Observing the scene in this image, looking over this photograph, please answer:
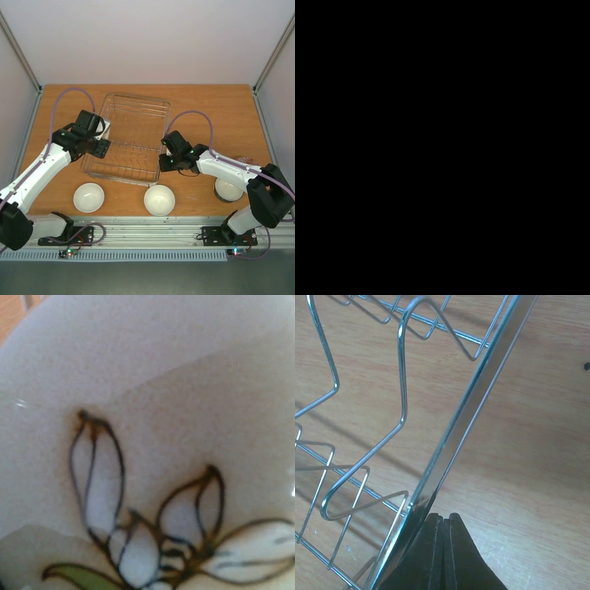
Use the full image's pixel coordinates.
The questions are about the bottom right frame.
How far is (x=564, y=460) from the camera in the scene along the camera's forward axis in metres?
0.146

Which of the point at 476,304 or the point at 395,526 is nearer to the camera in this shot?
the point at 476,304

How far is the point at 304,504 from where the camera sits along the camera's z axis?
7.97 inches

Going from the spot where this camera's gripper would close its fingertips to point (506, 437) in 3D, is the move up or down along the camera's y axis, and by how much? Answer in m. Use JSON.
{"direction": "up", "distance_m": 0.036}

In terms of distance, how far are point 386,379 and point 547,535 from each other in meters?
0.152

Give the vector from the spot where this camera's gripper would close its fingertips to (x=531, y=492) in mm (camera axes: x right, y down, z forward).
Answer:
(55, -2, 56)

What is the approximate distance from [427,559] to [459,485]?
0.347 feet

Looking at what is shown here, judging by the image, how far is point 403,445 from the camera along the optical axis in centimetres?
17.5

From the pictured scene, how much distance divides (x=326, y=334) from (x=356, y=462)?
10.7cm

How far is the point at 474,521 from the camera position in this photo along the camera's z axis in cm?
16.2

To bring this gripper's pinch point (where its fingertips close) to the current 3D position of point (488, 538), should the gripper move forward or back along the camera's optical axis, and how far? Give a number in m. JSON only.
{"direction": "forward", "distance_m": 0.064}

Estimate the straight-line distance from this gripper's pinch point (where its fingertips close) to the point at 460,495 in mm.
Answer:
70

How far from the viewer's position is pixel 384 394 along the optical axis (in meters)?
0.179

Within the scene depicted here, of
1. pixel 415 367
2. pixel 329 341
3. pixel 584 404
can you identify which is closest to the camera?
pixel 584 404

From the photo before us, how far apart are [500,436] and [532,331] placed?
0.225 feet

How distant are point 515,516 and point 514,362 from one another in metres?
0.098

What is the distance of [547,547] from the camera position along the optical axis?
14.9cm

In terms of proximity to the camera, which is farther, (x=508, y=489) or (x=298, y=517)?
(x=298, y=517)

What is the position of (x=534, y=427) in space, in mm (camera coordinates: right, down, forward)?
(58, -9, 150)

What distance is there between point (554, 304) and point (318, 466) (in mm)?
205

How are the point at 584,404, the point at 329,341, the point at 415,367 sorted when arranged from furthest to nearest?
the point at 329,341 → the point at 415,367 → the point at 584,404

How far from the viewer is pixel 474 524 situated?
0.162m

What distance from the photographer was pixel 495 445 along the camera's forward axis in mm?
157

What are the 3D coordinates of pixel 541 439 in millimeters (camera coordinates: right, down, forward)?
(61, -2, 149)

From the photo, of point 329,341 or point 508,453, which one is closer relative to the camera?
point 508,453

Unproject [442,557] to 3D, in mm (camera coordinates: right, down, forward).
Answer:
(0, 31, 66)

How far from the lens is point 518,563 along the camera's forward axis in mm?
154
